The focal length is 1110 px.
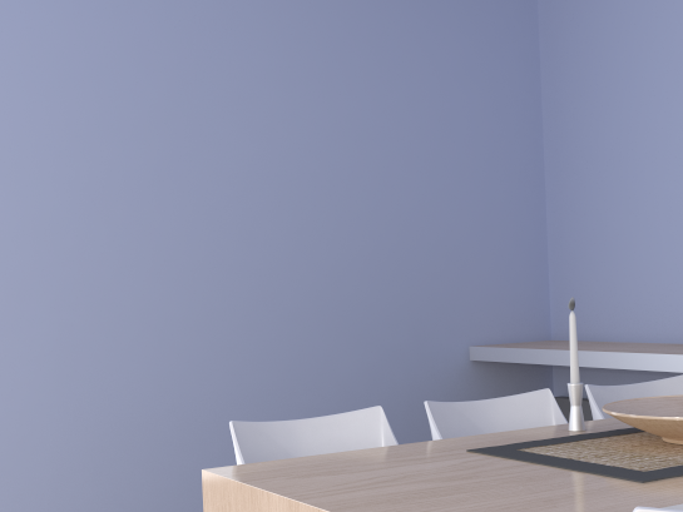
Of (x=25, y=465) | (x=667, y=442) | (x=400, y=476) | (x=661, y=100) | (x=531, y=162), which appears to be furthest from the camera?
(x=531, y=162)

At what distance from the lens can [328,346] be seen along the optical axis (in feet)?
15.0

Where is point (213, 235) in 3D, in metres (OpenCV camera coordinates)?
(-0.49, -0.08, 4.37)

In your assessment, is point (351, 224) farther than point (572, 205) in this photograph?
No

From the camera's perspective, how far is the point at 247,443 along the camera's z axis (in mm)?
2815

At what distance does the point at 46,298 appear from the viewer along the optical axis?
4.06 metres

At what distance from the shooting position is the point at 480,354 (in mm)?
4810

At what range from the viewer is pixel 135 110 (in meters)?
4.25

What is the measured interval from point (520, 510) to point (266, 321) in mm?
2658

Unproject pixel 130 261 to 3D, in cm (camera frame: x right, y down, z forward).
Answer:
(-78, 2, 421)

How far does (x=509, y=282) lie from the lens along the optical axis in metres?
5.00

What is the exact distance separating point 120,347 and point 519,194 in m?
1.95

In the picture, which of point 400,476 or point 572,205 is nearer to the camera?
point 400,476

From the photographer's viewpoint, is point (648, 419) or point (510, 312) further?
point (510, 312)

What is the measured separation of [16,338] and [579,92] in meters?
2.58

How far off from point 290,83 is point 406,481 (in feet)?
8.62

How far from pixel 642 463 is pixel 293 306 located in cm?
240

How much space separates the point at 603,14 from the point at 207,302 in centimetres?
208

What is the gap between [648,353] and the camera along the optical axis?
12.7 feet

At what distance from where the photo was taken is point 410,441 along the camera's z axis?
4.73 metres

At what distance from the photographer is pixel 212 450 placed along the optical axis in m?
4.32

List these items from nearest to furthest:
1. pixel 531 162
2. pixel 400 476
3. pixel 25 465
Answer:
pixel 400 476 → pixel 25 465 → pixel 531 162

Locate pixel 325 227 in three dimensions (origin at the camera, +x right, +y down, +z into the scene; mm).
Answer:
(-65, -117, 4588)
